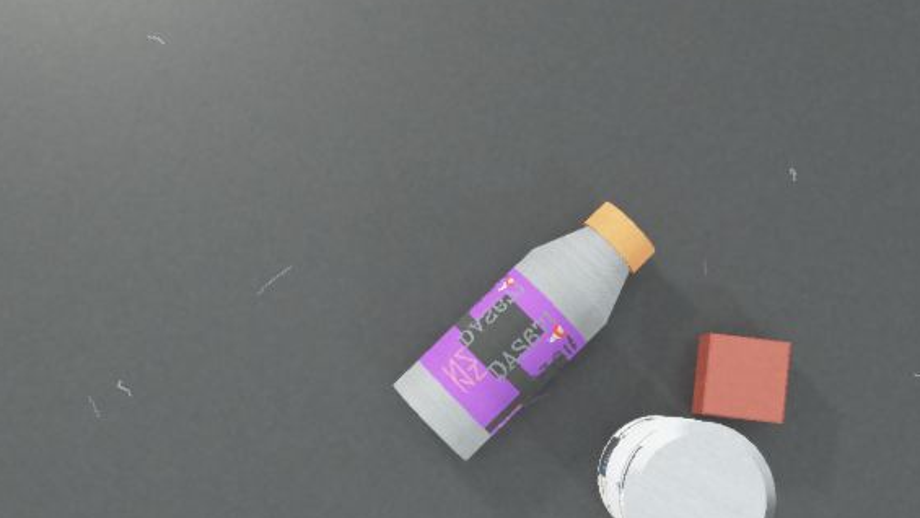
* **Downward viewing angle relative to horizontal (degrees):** 84
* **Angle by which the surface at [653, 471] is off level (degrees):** 1
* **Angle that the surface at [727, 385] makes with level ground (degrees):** 0
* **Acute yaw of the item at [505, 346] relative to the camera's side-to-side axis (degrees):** 44
